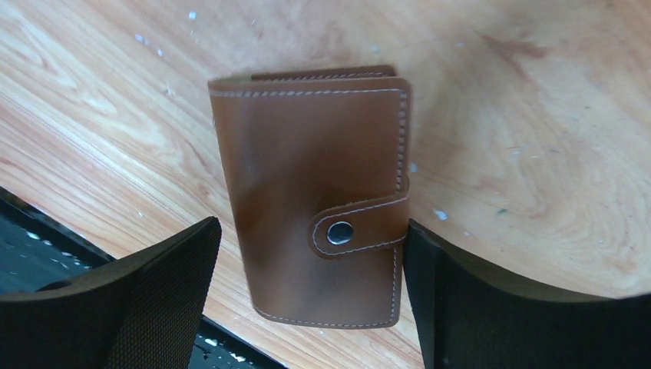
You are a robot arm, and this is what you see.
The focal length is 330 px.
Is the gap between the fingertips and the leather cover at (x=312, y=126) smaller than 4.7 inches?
yes
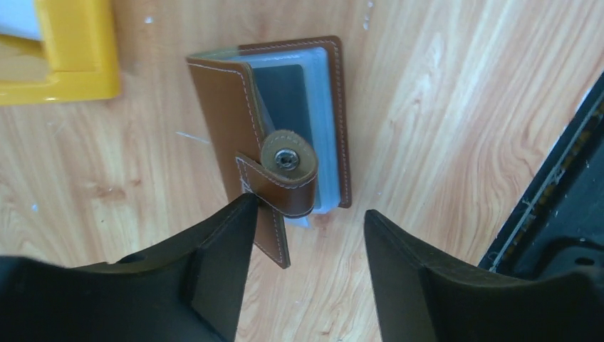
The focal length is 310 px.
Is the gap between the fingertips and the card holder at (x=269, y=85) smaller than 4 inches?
yes
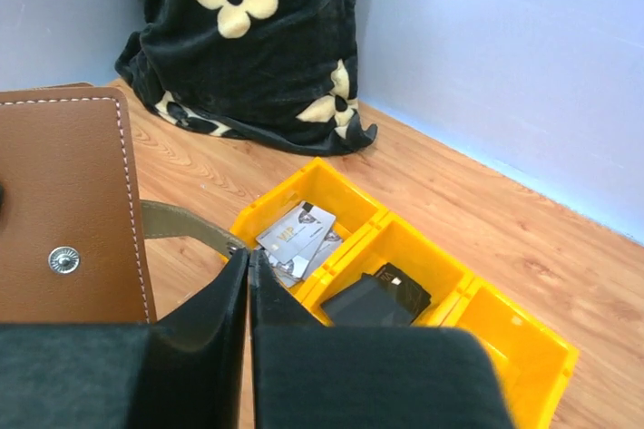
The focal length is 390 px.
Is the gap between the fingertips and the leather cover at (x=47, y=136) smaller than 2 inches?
no
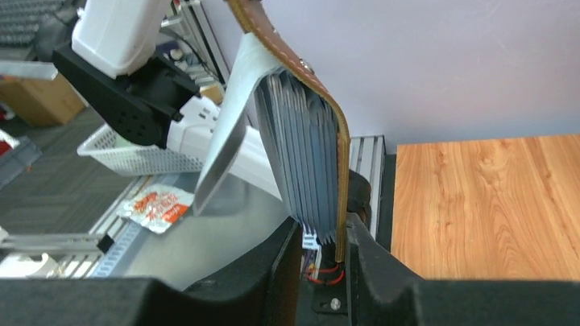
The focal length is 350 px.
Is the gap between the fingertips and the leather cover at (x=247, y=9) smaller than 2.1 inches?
no
